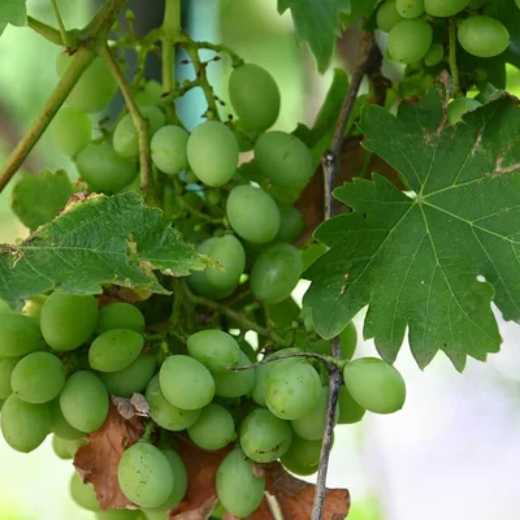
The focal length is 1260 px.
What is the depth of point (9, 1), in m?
0.43
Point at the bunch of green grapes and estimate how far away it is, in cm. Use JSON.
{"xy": [176, 393], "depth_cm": 42.1}
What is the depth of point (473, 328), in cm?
44.1
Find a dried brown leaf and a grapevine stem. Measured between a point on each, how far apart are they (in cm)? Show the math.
Dried brown leaf: at (108, 458), depth ≈ 45.2 cm
Grapevine stem: at (25, 146), depth ≈ 45.6 cm
Difference in the image plane ≈ 11.6 cm
Depth difference = 45.6 - 45.2 = 0.4 cm
Total distance = √(difference in the image plane² + depth difference²) = √(11.6² + 0.4²) = 11.6 cm
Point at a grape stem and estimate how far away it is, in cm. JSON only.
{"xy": [134, 116], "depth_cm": 47.1}
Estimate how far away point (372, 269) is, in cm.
45.2
